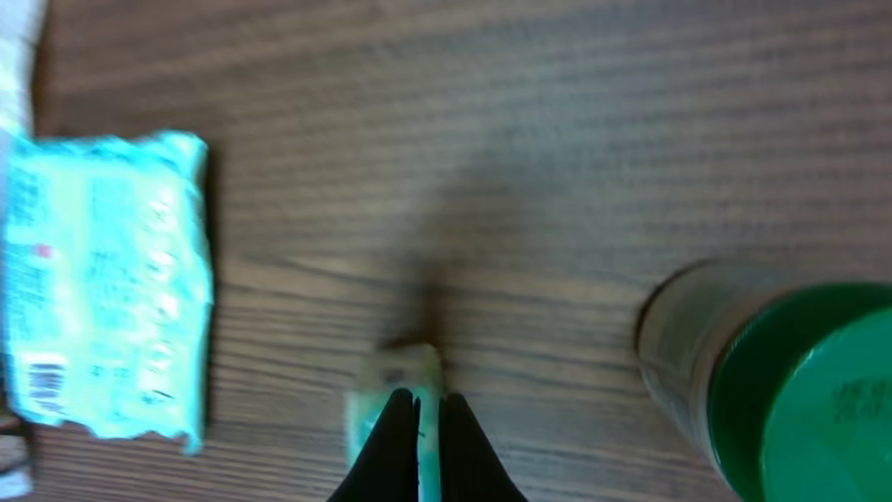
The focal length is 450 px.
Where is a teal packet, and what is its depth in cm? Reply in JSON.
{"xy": [106, 265], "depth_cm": 17.1}
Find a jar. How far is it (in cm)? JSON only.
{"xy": [767, 340], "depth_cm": 10.1}
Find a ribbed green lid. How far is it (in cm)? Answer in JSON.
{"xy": [800, 392], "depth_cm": 9.2}
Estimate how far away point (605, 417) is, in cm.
18.0
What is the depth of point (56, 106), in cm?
19.6
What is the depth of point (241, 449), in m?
0.20
